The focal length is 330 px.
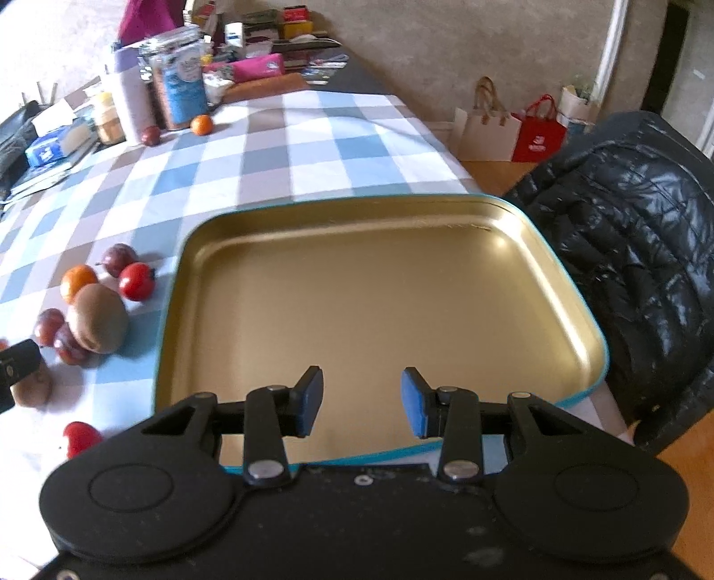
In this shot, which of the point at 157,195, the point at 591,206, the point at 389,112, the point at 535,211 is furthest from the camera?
the point at 535,211

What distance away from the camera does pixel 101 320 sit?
19.4 cm

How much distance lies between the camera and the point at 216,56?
606 mm

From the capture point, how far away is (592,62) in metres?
1.444

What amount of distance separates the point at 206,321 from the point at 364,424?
0.145 m

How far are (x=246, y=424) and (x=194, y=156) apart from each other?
1.550 ft

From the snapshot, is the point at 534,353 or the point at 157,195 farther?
the point at 157,195

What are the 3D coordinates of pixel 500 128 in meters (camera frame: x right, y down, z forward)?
(0.799, -0.976, 1.691)

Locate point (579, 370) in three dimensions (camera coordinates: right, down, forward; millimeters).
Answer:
(167, 61, 218)

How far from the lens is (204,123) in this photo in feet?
1.457

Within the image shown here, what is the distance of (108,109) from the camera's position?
427mm

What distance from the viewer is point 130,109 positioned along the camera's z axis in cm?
40.9

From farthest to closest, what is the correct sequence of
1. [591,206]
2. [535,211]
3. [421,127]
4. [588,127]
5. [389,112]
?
[588,127] → [535,211] → [591,206] → [389,112] → [421,127]

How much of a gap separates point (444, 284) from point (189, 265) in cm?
21.6

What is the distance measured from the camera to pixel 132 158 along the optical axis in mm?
431

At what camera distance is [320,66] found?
2.376ft

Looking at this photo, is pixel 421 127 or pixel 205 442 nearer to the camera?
pixel 205 442

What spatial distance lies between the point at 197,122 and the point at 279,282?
0.378 m

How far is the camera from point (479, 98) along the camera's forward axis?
1643 mm

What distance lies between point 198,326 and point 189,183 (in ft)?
0.756

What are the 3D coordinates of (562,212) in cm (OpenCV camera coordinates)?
(43.4, -18.0, 63.3)

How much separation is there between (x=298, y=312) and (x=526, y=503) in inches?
8.80

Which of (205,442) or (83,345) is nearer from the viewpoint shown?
(205,442)
